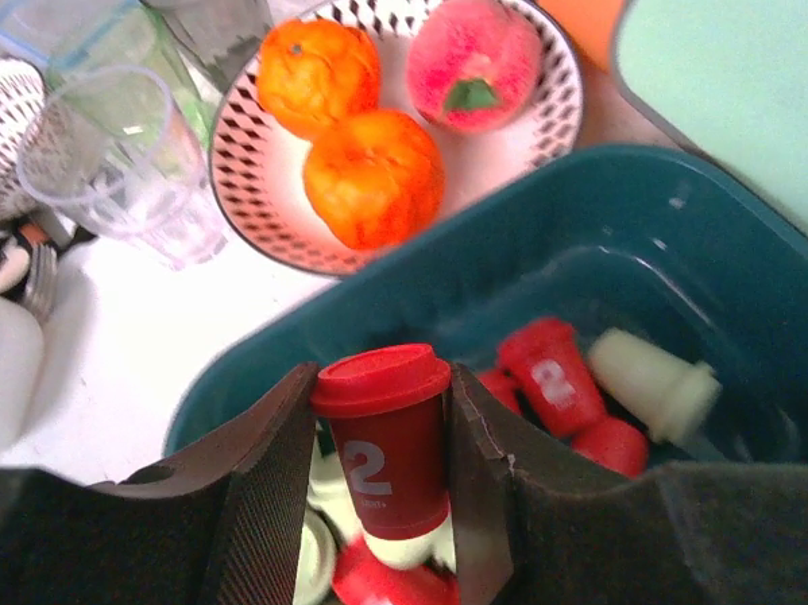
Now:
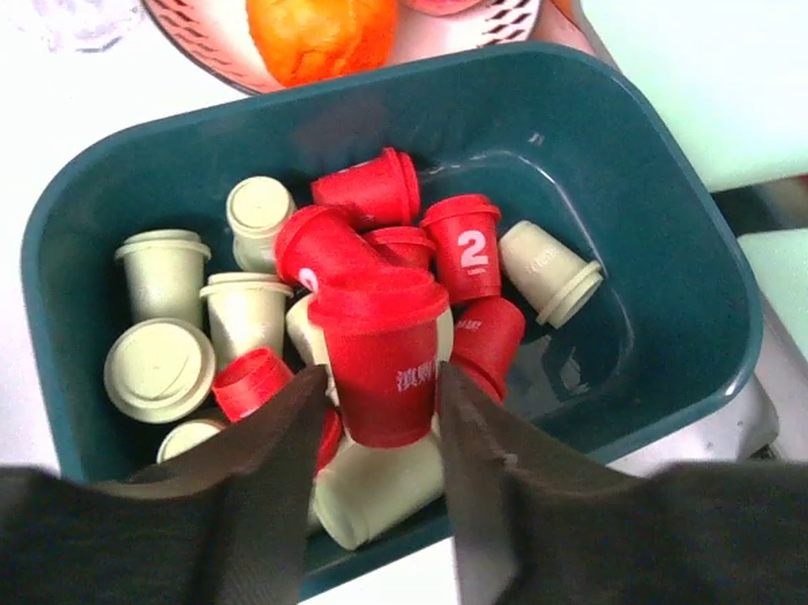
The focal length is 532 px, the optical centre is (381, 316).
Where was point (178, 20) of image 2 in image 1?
[259, 221]
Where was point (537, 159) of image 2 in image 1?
[620, 245]
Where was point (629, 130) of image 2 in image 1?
[707, 207]
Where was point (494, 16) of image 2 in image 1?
[542, 114]
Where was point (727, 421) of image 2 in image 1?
out of view
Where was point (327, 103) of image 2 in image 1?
[384, 275]
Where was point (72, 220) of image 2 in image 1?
[196, 436]
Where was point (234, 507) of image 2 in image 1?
on the gripper
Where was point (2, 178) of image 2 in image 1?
[156, 387]
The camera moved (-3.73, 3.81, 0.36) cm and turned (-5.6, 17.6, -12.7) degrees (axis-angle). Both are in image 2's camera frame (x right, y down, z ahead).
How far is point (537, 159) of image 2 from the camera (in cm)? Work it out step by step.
Match in image 1: (620, 245)
Lens distortion: small
Without the rotation = (620, 245) rotated by (5.6, -17.6, 12.7) degrees = (460, 233)
Shift in x = 460 − 537 = -77 px
Pixels from centre = 460 − 381 = 79 px
Depth = (focal length × move right − pixels from centre × move ahead) ÷ shift = (532 × (-3.73) − 79 × 0.36) ÷ (-77) = (-1984.36 − 28.44) ÷ (-77) = -2012.8 ÷ (-77) = 26.1 cm
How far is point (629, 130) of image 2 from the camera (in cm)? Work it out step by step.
Match in image 1: (707, 207)
Lens distortion: small
Without the rotation = (707, 207) rotated by (5.6, -17.6, 12.7) degrees = (536, 219)
Shift in x = 536 − 629 = -93 px
Pixels from centre = 536 − 381 = 155 px
Depth = (focal length × move right − pixels from centre × move ahead) ÷ shift = (532 × (-3.73) − 155 × 0.36) ÷ (-93) = (-1984.36 − 55.8) ÷ (-93) = -2040.16 ÷ (-93) = 21.9 cm
